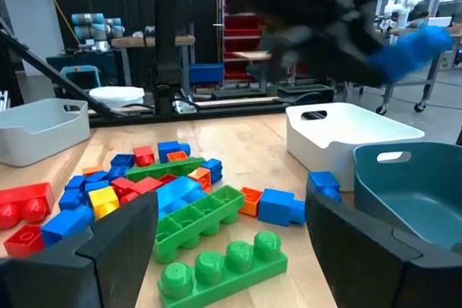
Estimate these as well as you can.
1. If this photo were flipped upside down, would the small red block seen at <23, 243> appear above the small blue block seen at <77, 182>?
yes
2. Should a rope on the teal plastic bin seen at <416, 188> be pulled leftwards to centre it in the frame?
yes
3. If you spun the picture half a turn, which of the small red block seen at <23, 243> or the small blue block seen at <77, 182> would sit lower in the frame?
the small blue block
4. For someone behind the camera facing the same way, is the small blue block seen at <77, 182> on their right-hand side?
no
